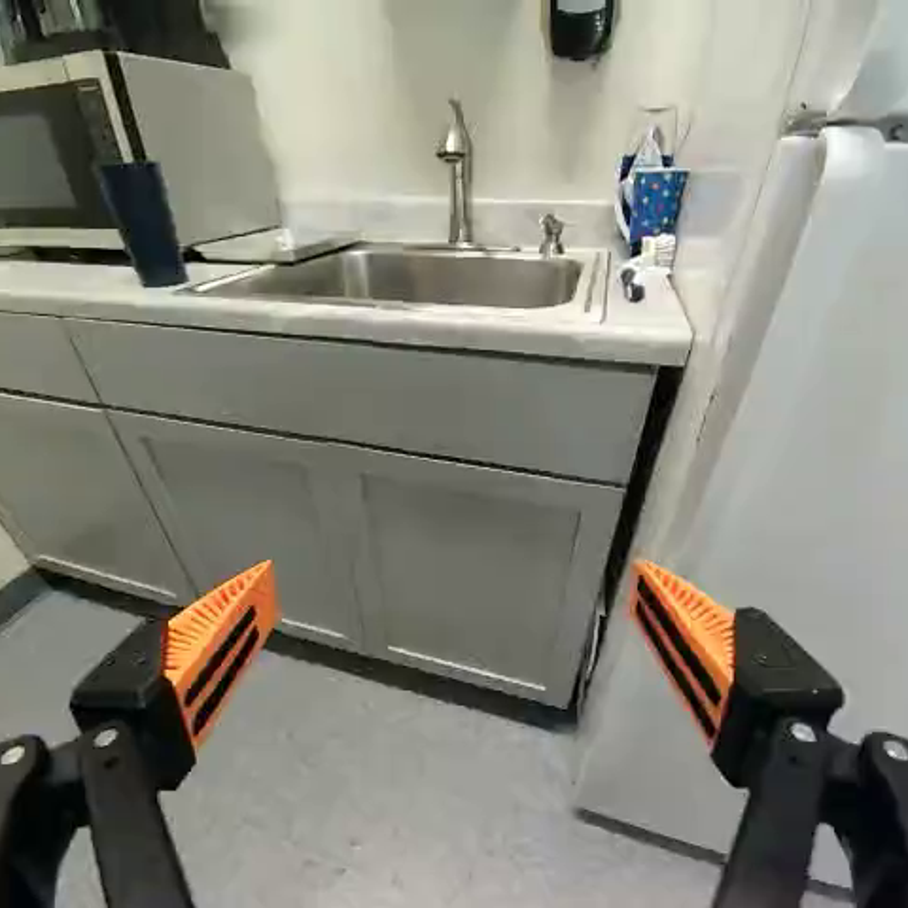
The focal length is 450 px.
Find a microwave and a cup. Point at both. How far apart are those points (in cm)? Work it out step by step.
Microwave: pixel (103, 154), depth ≈ 71.8 cm
Cup: pixel (144, 227), depth ≈ 64.1 cm
Gap in the image plane ≈ 21.2 cm
Depth gap = 71.8 − 64.1 = 7.7 cm
Distance = √(gap in the image plane² + depth gap²) = √(21.2² + 7.7²) = 22.6 cm
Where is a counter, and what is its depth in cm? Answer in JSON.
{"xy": [8, 284], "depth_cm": 75.2}
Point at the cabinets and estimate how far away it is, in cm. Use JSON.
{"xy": [246, 513], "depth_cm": 81.1}
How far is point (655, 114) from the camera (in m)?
0.82
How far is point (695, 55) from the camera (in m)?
0.76
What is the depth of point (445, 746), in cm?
84.8
